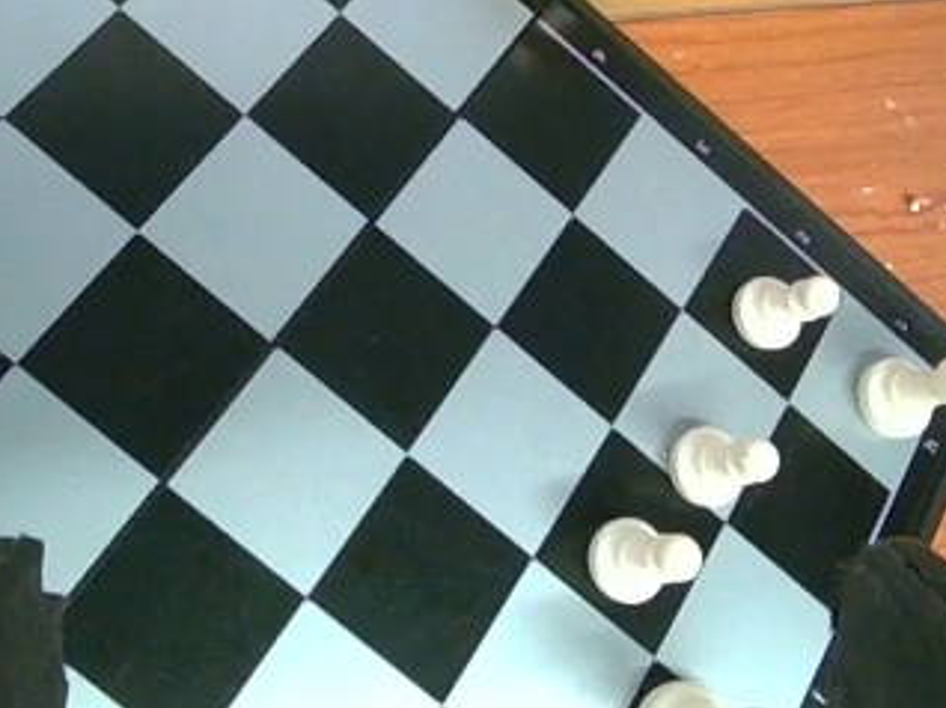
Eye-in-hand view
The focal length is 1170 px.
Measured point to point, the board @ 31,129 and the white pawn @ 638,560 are 13.7 cm apart.
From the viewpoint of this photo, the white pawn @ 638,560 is 21.6 cm away.
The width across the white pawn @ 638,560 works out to 1.4 cm.
